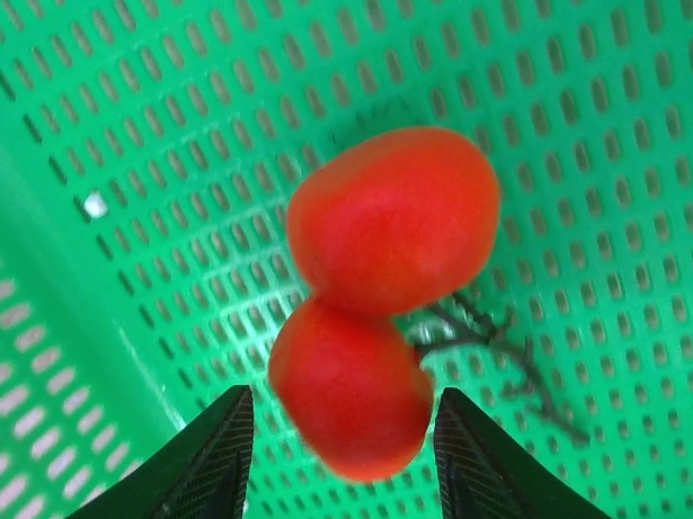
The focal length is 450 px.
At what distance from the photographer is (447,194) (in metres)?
0.085

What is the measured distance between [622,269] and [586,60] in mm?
51

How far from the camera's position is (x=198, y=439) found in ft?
0.242

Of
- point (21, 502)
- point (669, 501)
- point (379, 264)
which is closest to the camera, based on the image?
point (379, 264)

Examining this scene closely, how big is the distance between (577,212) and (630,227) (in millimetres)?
14

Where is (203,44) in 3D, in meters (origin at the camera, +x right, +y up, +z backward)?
(-0.034, 0.050, -0.103)

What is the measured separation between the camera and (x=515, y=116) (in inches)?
3.99

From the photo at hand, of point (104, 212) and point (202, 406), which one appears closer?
point (104, 212)

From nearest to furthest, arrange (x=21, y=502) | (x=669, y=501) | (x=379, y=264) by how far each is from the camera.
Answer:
1. (x=379, y=264)
2. (x=21, y=502)
3. (x=669, y=501)

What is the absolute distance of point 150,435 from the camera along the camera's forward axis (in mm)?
139

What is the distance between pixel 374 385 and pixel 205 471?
34 millimetres

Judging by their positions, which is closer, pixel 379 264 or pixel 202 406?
pixel 379 264

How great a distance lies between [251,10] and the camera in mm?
99

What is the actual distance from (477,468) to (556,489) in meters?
0.015

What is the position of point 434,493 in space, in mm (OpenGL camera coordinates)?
(29, -77, -146)

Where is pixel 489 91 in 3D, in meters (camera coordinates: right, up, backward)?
(0.032, 0.038, -0.100)

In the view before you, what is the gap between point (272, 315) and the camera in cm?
12.7

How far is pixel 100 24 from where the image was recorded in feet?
0.341

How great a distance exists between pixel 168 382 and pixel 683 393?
0.492 ft

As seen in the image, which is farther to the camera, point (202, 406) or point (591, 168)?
point (202, 406)

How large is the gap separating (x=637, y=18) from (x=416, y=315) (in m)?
0.083

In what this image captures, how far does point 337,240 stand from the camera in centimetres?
8.7

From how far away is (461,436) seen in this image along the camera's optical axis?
8.0 cm
